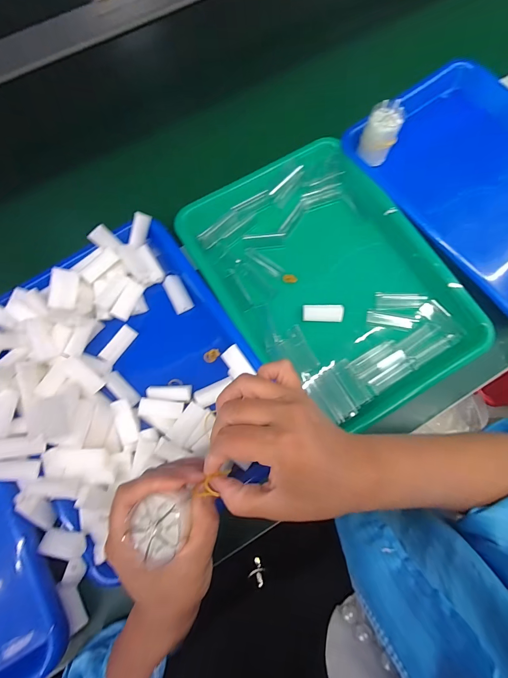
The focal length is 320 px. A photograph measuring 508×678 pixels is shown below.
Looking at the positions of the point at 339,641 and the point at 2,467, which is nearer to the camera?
the point at 339,641

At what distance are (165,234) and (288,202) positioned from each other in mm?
164

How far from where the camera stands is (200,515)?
21.5 cm

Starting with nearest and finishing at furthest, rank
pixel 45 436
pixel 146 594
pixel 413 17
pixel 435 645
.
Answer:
pixel 435 645 < pixel 146 594 < pixel 45 436 < pixel 413 17

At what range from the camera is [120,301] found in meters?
0.357

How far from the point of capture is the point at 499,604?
0.173m

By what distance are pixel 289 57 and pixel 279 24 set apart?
6.6cm

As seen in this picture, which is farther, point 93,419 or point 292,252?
point 292,252

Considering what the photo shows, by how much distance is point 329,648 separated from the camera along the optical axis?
188 millimetres

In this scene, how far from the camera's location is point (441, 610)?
176mm

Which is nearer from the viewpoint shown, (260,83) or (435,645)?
(435,645)

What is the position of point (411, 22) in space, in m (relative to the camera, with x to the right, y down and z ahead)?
(0.373, -0.750, 0.747)

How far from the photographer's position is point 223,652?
27.4 centimetres

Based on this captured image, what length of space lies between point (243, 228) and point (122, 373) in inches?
9.19

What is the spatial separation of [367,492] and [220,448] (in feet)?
0.339

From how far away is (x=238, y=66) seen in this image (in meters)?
0.801

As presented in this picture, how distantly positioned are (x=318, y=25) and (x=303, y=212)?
2.366ft

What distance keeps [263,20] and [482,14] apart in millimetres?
483

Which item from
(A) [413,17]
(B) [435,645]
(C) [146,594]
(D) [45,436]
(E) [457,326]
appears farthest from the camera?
(A) [413,17]

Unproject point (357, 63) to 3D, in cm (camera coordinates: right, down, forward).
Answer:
(26.7, -71.3, 81.7)

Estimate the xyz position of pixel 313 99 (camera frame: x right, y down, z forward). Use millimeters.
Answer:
(165, -659, 870)

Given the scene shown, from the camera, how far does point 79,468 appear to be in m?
0.301

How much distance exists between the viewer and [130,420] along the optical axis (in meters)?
0.325
